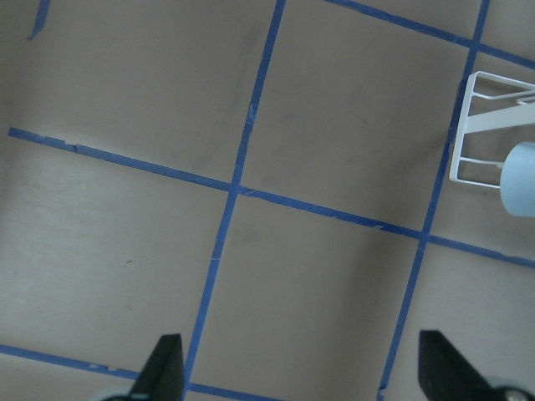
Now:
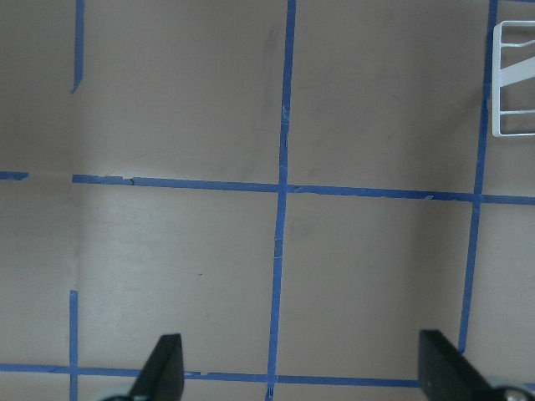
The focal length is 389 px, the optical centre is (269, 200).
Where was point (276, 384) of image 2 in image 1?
[188, 392]
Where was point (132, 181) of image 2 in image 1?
[75, 148]
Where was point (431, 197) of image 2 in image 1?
[380, 227]
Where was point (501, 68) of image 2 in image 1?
[469, 115]
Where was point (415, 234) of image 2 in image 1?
[358, 261]
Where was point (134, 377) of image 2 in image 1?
[32, 360]
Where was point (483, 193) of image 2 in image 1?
[431, 233]
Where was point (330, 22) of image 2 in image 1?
[315, 33]
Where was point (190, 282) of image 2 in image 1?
[116, 268]
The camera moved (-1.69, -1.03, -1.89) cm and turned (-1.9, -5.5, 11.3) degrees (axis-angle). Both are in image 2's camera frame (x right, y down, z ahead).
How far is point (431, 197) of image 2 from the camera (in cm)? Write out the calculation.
In image 1: (380, 227)
Lens distortion: small
Without the rotation = (380, 227) rotated by (1.9, 5.5, -11.3) degrees = (423, 188)
Shift in y = 188 - 197 = -9 px, too small to triangulate
Estimated depth ≈ 47.3 cm
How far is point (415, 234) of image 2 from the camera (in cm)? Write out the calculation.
In image 1: (358, 261)
Lens distortion: small
Without the rotation = (358, 261) rotated by (1.9, 5.5, -11.3) degrees = (407, 227)
Shift in x = 407 - 415 = -8 px, too small to triangulate
Estimated depth ≈ 47.7 cm
